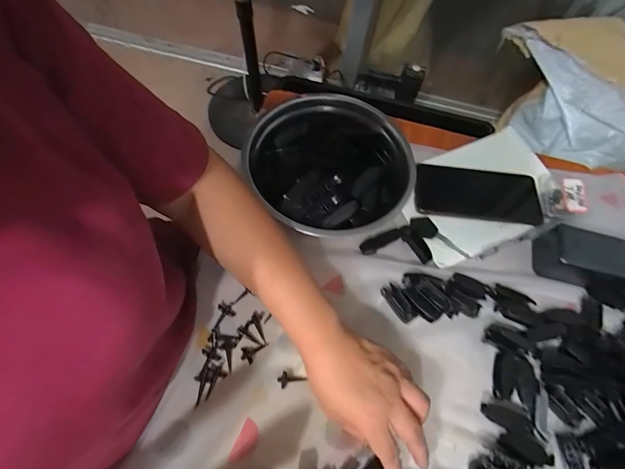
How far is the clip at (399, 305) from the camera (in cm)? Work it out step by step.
Edges: (386, 284), (411, 321)
True span across the line of sight ~ 5.1 cm
Apparent span = sqrt((411 - 386)**2 + (321 - 284)**2) = 45 px
Focal length ~ 350 px
Depth = focal length * true span / apparent span = 350 * 5.1 / 45 = 39.7 cm
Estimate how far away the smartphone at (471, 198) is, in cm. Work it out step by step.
Edges: (414, 188), (539, 202)
True span across the line of sight ~ 17.1 cm
Apparent span = sqrt((539 - 414)**2 + (202 - 188)**2) = 126 px
Depth = focal length * true span / apparent span = 350 * 17.1 / 126 = 47.5 cm
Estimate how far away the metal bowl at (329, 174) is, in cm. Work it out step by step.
Edges: (241, 164), (415, 164)
True span across the line of sight ~ 22.4 cm
Apparent span = 415 - 241 = 174 px
Depth = focal length * true span / apparent span = 350 * 22.4 / 174 = 45.1 cm
